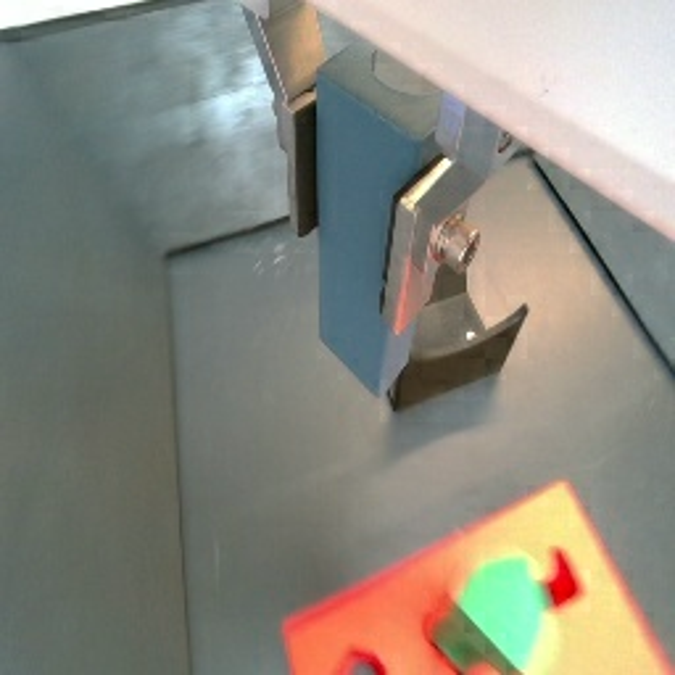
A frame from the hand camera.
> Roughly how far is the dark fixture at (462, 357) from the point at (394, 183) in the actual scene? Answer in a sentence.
The distance is about 0.280 meters.
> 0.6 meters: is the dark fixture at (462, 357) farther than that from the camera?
no
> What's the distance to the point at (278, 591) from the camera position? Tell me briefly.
About 0.336 meters.
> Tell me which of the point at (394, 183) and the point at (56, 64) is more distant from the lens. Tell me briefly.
the point at (56, 64)
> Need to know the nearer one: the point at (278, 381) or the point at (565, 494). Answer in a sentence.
The point at (565, 494) is closer to the camera.
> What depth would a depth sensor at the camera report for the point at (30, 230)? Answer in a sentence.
That's 0.362 meters.
